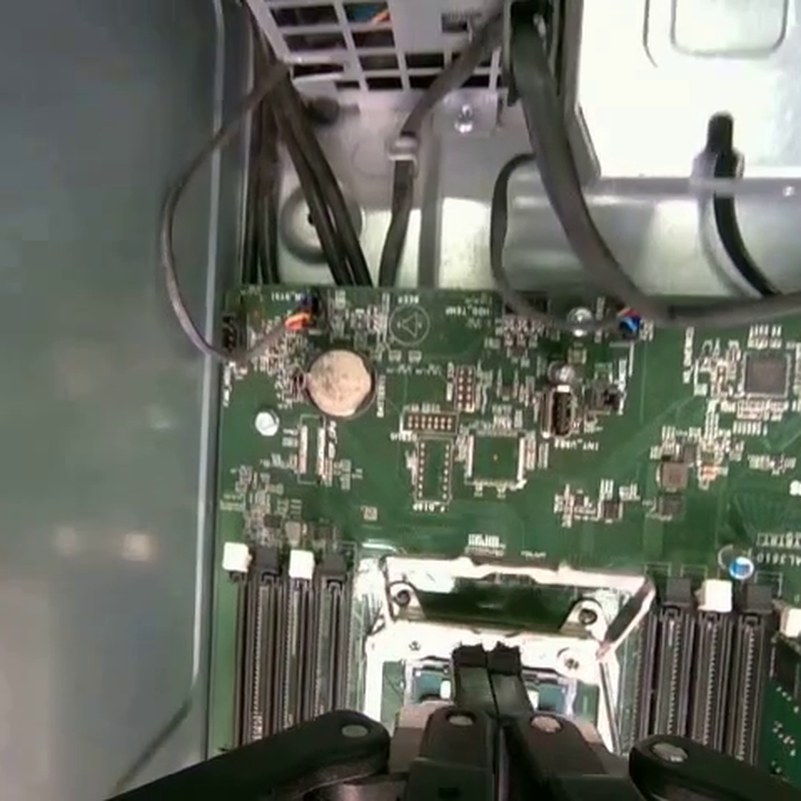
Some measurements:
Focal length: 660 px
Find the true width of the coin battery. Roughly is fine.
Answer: Best guess: 21 millimeters.
